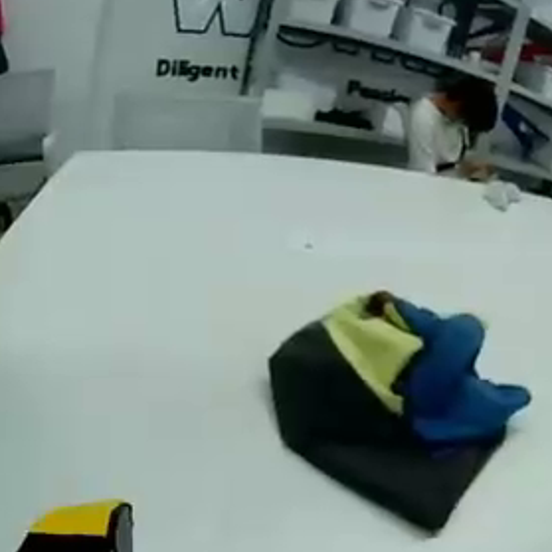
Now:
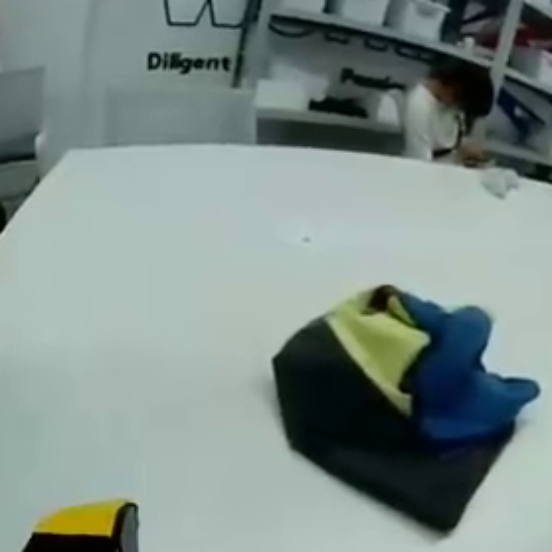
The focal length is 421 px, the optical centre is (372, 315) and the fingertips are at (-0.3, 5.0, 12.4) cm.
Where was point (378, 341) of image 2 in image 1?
[373, 345]
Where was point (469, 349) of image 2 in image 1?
[462, 354]
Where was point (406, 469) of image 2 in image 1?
[398, 470]
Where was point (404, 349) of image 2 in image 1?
[398, 353]
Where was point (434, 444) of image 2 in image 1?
[426, 444]
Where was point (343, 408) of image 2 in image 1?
[336, 409]
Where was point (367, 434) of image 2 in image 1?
[360, 434]
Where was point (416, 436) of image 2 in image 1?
[408, 436]
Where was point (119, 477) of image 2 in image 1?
[116, 472]
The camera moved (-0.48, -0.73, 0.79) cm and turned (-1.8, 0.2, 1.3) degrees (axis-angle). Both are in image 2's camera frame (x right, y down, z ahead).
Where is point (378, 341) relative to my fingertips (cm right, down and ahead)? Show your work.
Same point in image 1: (373, 345)
Lens distortion: small
With the camera's turn undone = (373, 345) rotated by (1.8, -0.2, -1.3) degrees = (372, 332)
Parallax in y = 332 − 341 = -9 px, too small to triangulate
Depth by eye ≈ 33.8 cm
Right of the camera = (x − centre x) × depth ÷ focal length = (378 − 372) × 33.8 ÷ 421 = 0.5 cm
Down from the camera = (y − centre y) × depth ÷ focal length = (341 − 315) × 33.8 ÷ 421 = 2.1 cm
Offset = (right, down, depth) − fingertips = (0.5, 2.1, 33.8) − (-0.3, 5.0, 12.4) = (0.8, -2.9, 21.4) cm
Between the fingers? no
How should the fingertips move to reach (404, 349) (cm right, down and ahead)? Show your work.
Same point in image 1: (398, 353)
Lens distortion: small
With the camera's turn undone = (398, 353) rotated by (1.8, -0.2, -1.3) degrees = (397, 339)
Parallax in y = 339 − 349 = -10 px
Pixels from centre = 339 − 315 = 24 px
Depth = (focal length × move down − pixels from centre × move ahead) ÷ parallax = (421 × (-0.73) − 24 × 0.79) ÷ (-10) = (-307.33 − 18.96) ÷ (-10) = -326.29 ÷ (-10) = 32.6 cm
Right of the camera = (x − centre x) × depth ÷ focal length = (404 − 372) × 32.6 ÷ 421 = 2.5 cm
Down from the camera = (y − centre y) × depth ÷ focal length = (349 − 315) × 32.6 ÷ 421 = 2.6 cm
Offset = (right, down, depth) − fingertips = (2.5, 2.6, 32.6) − (-0.3, 5.0, 12.4) = (2.8, -2.4, 20.2) cm
Between the fingers? no
